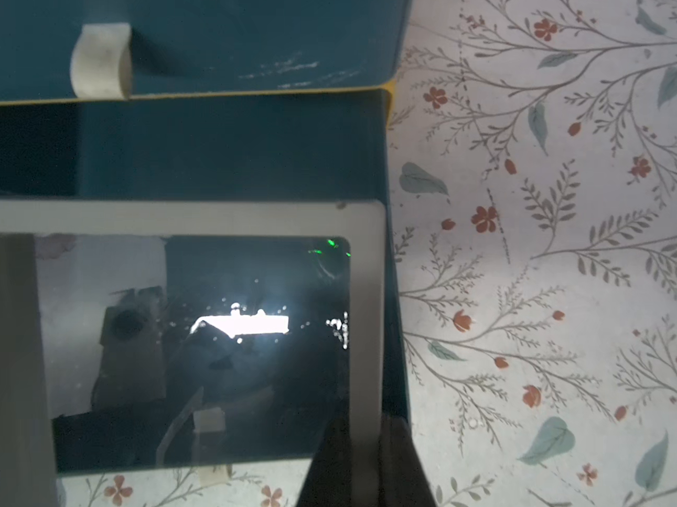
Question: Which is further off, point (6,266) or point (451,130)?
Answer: point (451,130)

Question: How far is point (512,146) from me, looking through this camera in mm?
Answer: 219 mm

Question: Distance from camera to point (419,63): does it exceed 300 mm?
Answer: no

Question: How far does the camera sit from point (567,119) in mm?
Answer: 219 mm

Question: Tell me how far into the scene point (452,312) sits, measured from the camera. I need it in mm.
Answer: 209 mm

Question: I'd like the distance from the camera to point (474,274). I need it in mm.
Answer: 211 mm

